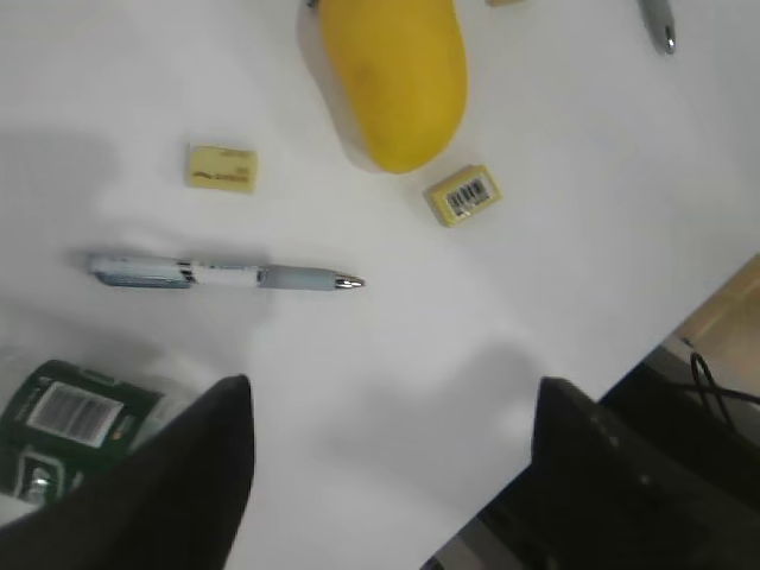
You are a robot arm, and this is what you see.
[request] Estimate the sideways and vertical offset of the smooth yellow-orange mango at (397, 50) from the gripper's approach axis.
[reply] Right 0.4 cm, up 6.8 cm
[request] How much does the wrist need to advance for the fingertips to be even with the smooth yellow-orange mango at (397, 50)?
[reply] Approx. 17.5 cm
